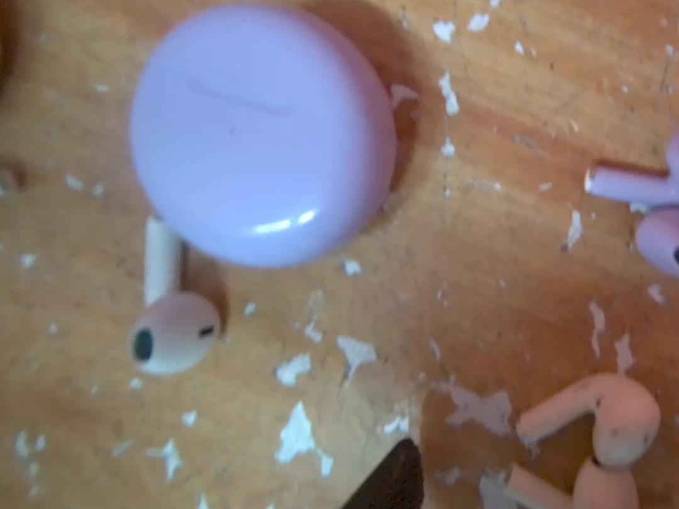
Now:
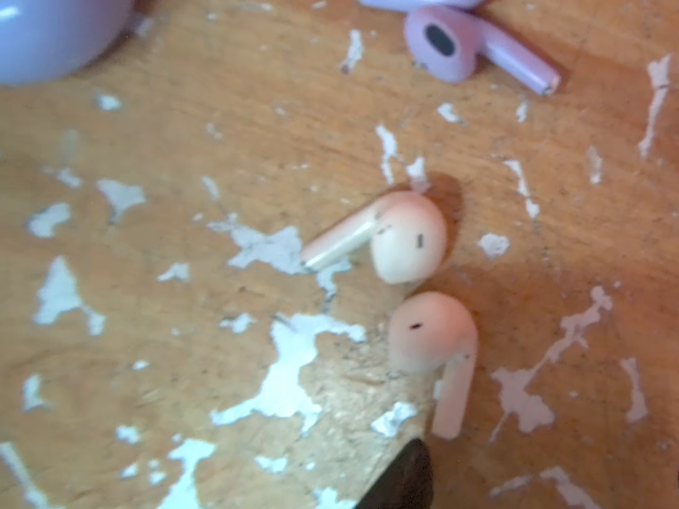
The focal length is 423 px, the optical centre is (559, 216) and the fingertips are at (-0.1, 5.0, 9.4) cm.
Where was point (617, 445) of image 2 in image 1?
out of view
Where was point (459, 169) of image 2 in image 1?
[662, 348]
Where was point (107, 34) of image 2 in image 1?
[367, 217]
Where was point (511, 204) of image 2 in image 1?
out of view
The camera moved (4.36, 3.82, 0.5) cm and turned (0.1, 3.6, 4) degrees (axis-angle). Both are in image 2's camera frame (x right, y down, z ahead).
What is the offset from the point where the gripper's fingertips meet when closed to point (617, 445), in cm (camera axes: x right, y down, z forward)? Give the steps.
Match in image 1: out of view, so can't triangulate
Depth ≈ 10.2 cm
Right of the camera ≈ 1.4 cm
Down from the camera ≈ 5.2 cm
From the fingertips = (right, down, depth) − fingertips = (1.4, 5.2, 10.2) − (-0.1, 5.0, 9.4) = (1.5, 0.2, 0.8) cm
If I closed now, would that point be between the fingertips? maybe
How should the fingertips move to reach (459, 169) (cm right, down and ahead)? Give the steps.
Match in image 1: (662, 348)
Lens distortion: small
With the camera's turn undone = (662, 348) rotated by (-0.1, -3.6, -4) degrees = (643, 340)
Shift in x = 643 − 459 = 184 px
Pixels from centre = 643 − 559 = 84 px
Depth = (focal length × move right − pixels from centre × move ahead) ÷ shift = (423 × 4.36 − 84 × 0.5) ÷ 184 = (1844.28 − 42) ÷ 184 = 1802.28 ÷ 184 = 9.8 cm
Right of the camera = (x − centre x) × depth ÷ focal length = (459 − 559) × 9.8 ÷ 423 = -2.3 cm
Down from the camera = (y − centre y) × depth ÷ focal length = (169 − 216) × 9.8 ÷ 423 = -1.1 cm
From the fingertips = (right, down, depth) − fingertips = (-2.3, -1.1, 9.8) − (-0.1, 5.0, 9.4) = (-2.2, -6.1, 0.4) cm
If I closed now, would that point be between the fingertips? no
